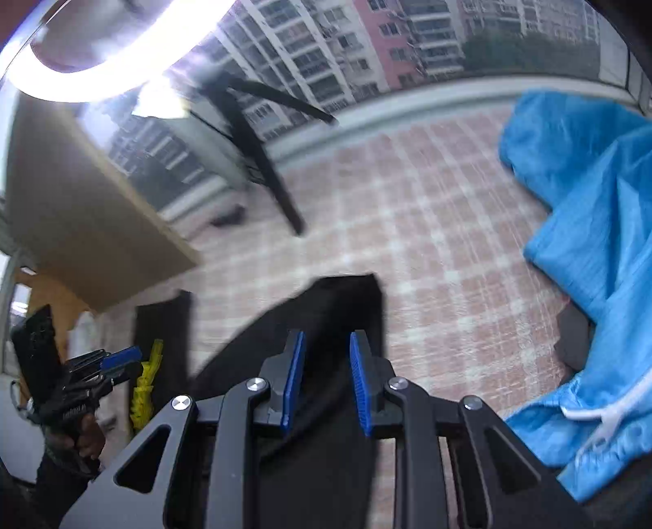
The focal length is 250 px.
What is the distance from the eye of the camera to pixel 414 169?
226 mm

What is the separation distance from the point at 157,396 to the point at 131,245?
210 millimetres

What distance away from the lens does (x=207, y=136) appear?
26.1 cm

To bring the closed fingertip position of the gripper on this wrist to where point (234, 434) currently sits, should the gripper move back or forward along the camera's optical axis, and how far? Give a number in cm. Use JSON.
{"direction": "back", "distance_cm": 7.7}

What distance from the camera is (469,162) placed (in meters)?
0.20

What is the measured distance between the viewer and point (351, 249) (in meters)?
0.22

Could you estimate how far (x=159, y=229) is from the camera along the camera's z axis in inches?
10.04

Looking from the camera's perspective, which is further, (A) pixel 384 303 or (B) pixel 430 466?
(A) pixel 384 303

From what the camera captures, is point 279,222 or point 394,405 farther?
point 279,222

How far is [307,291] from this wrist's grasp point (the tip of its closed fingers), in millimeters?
93

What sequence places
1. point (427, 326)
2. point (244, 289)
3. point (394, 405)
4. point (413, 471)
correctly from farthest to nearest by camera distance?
point (244, 289) > point (427, 326) > point (394, 405) > point (413, 471)

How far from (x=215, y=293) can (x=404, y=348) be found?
0.21m

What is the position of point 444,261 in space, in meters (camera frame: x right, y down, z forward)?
(0.094, -0.009, 0.182)

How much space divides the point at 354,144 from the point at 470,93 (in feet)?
0.59

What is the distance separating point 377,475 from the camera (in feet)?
0.43

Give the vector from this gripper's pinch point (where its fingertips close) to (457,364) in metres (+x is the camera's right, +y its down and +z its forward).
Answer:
(0.091, 0.027, 0.020)

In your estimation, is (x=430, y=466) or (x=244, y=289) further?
(x=244, y=289)

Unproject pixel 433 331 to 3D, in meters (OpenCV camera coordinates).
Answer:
(0.078, 0.042, 0.166)

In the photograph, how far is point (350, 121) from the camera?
28.1cm

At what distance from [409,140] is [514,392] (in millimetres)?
264

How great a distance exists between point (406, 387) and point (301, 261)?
0.18 m

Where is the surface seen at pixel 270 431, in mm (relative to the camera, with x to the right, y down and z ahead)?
(-16, 47, 62)

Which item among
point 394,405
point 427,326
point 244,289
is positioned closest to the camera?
point 394,405

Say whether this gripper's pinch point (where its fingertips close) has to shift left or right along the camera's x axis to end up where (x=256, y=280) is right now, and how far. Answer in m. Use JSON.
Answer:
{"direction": "left", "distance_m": 0.072}

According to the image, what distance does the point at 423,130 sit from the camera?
242 millimetres

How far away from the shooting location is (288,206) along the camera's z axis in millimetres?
227
